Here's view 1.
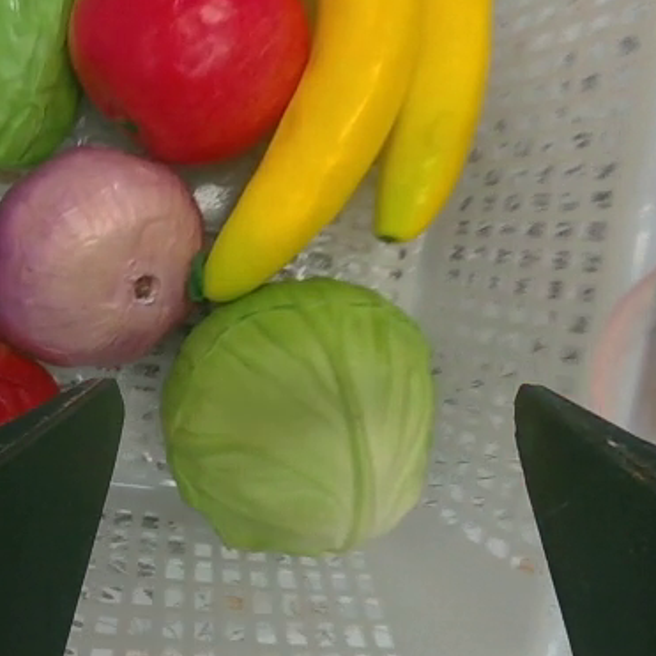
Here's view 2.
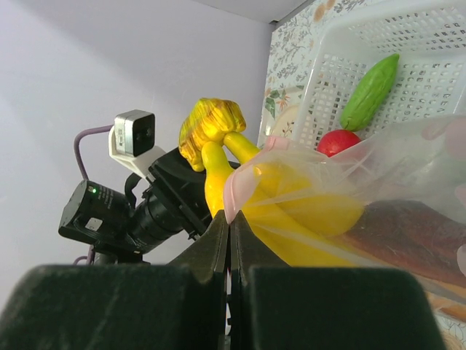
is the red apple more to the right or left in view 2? right
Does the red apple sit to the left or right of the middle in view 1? left
